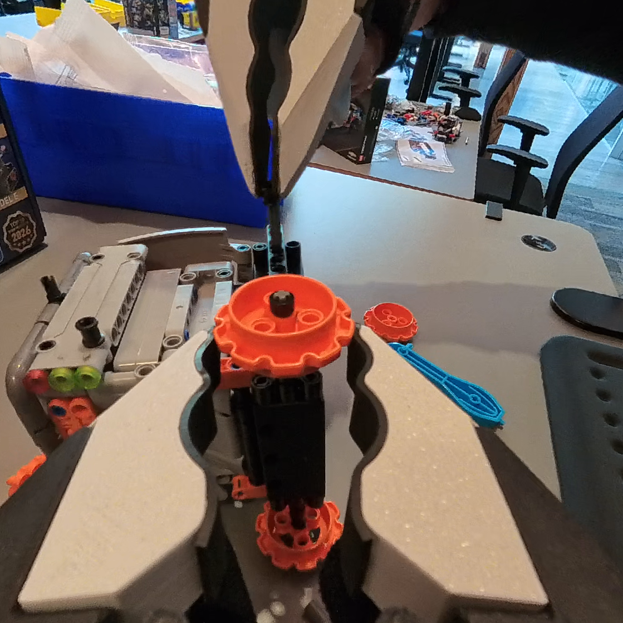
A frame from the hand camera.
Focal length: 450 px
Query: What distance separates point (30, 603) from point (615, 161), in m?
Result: 5.423 metres
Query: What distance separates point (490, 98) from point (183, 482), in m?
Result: 3.306 metres
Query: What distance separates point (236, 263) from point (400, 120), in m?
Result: 2.187 metres
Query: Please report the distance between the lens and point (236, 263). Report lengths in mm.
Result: 214 millimetres
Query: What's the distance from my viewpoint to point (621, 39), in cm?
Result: 27.6 centimetres
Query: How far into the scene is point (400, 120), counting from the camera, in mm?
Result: 2204 millimetres
